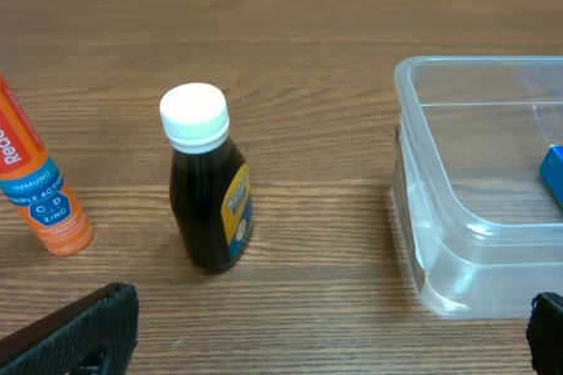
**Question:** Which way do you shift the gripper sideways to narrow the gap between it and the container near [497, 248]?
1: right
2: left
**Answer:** 1

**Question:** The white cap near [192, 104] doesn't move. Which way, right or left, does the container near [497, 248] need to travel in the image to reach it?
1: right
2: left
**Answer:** 2

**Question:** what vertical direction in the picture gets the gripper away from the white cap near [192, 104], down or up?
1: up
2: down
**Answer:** 2

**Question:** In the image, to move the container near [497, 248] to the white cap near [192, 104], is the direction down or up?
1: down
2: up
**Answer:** 2

